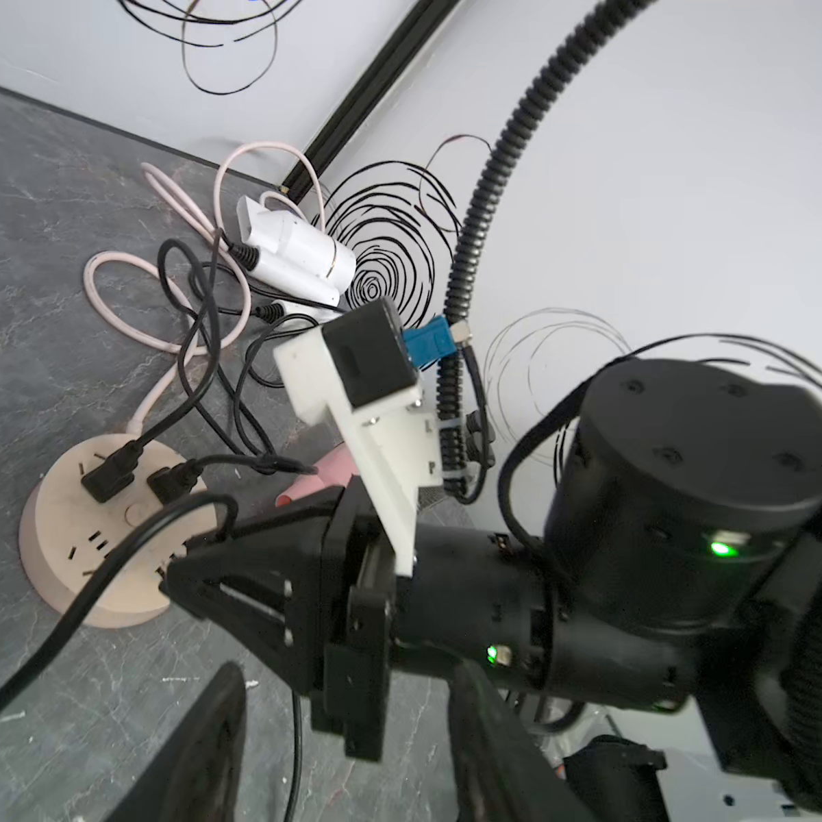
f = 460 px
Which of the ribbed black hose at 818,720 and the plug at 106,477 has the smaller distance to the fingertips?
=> The ribbed black hose.
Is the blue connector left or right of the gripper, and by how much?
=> Right 3 centimetres.
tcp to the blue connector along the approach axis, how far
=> Approximately 10 centimetres.
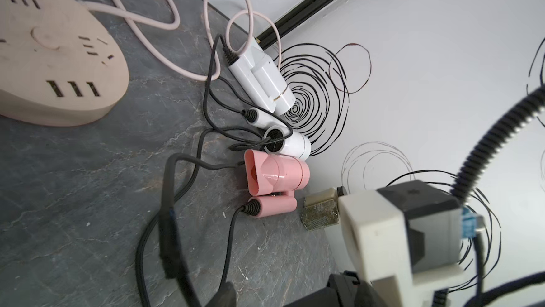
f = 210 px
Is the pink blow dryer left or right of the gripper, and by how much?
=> Left 3 centimetres.
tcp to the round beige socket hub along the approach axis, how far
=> Approximately 12 centimetres.
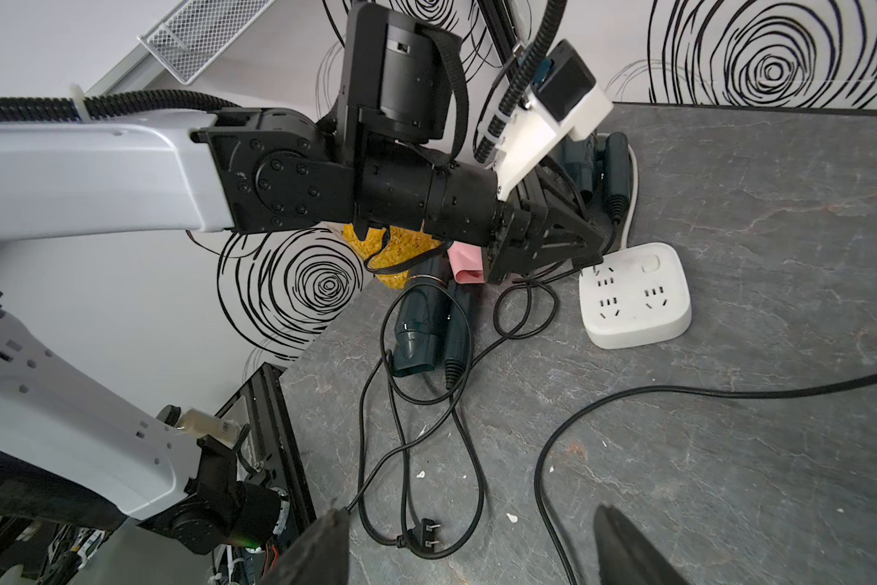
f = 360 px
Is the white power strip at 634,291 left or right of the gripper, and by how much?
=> Right 16 centimetres.
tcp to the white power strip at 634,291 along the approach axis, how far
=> Approximately 27 centimetres.
